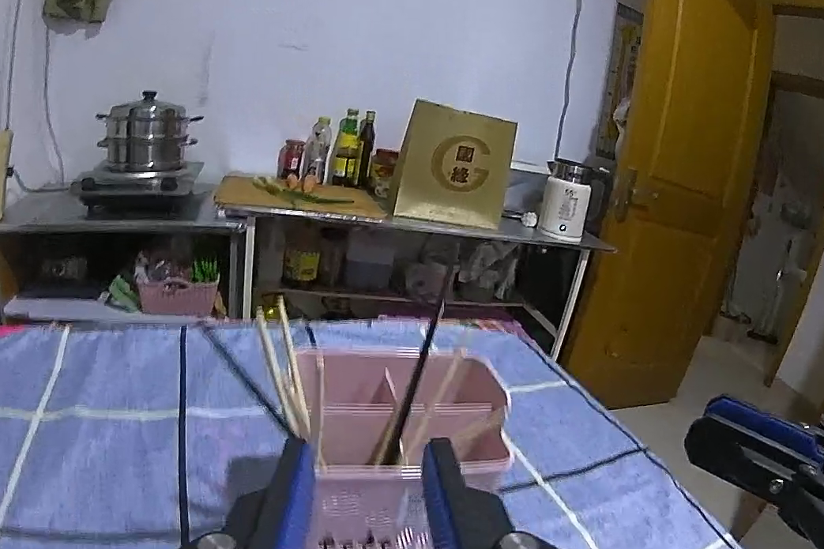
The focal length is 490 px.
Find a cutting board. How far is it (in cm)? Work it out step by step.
Location: (239, 193)
Edge pixels: (216, 189), (384, 209)
Size in the image = sqrt((384 - 216)^2 + (209 - 189)^2) = 169 px
True size: about 45.8 cm
Depth = focal length * true size / size in the image = 490 * 45.8 / 169 = 132.8 cm
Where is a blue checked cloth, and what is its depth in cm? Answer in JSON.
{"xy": [50, 464], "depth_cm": 35.3}
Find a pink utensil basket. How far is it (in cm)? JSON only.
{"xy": [370, 528], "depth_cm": 30.7}
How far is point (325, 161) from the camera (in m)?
1.53
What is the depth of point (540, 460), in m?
0.47
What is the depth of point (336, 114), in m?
1.50
